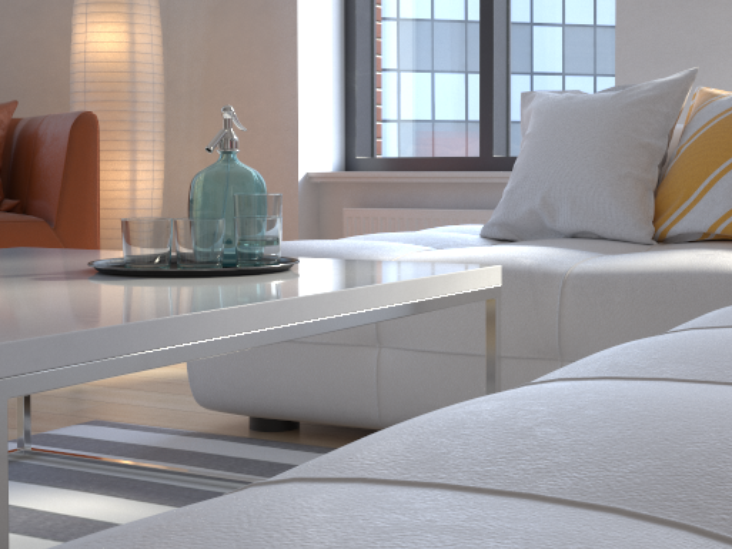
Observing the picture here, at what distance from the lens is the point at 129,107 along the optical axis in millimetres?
4708

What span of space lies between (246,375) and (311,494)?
7.05 feet

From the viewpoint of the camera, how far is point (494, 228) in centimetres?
323

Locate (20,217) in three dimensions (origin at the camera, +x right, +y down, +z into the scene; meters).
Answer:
(-1.07, -0.18, 4.01)

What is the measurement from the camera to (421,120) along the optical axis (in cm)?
518

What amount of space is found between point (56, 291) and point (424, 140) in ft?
11.8

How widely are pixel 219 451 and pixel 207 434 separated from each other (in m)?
0.19

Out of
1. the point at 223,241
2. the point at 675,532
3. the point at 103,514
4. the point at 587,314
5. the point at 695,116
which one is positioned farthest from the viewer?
the point at 695,116

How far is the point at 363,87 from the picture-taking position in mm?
5232

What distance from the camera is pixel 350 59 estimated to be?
204 inches

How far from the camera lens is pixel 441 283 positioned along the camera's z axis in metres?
1.91

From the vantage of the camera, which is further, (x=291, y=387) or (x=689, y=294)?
(x=291, y=387)

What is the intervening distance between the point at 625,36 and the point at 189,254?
106 inches

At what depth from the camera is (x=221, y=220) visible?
192 cm

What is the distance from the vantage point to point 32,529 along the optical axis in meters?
2.13

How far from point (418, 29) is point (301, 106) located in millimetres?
618

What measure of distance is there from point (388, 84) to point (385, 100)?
0.22ft

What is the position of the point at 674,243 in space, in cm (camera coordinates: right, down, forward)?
(73, -7, 297)

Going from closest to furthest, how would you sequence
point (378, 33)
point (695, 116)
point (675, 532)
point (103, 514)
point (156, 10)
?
point (675, 532), point (103, 514), point (695, 116), point (156, 10), point (378, 33)

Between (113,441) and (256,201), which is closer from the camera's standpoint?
(256,201)

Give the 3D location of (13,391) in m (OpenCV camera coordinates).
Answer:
(-0.32, 0.11, 1.19)

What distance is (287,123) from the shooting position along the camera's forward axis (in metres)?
4.96

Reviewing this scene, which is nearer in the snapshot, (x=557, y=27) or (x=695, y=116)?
(x=695, y=116)
